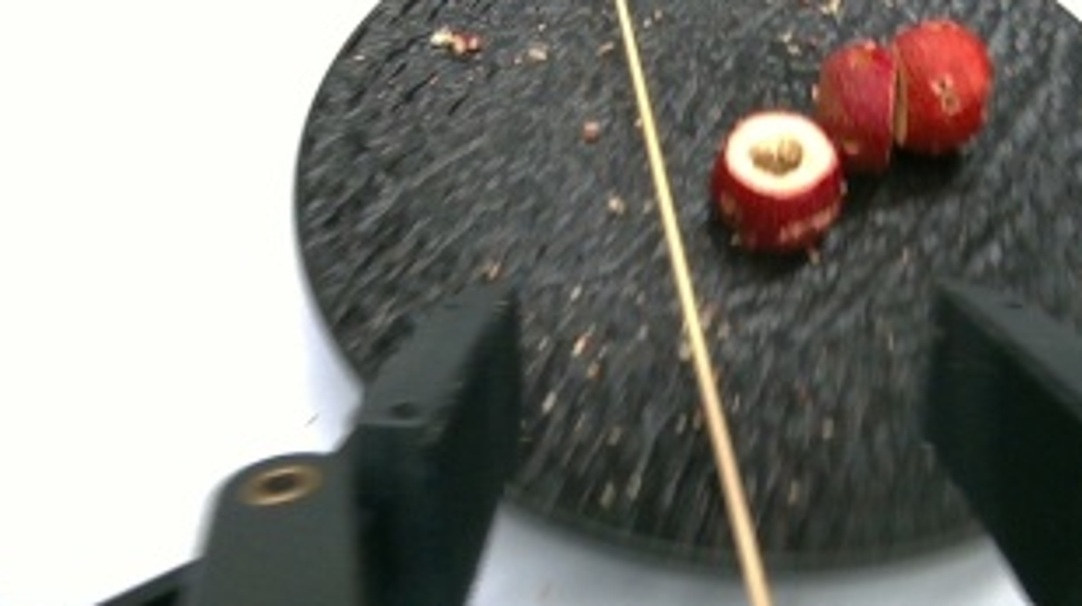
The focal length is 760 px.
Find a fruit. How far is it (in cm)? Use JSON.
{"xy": [775, 173], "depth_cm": 17.3}
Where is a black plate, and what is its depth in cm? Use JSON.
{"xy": [460, 194], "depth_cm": 17.8}
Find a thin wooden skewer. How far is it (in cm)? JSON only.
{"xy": [751, 558], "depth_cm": 12.9}
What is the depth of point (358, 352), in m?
0.147
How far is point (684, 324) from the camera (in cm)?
16.6
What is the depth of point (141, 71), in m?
0.217
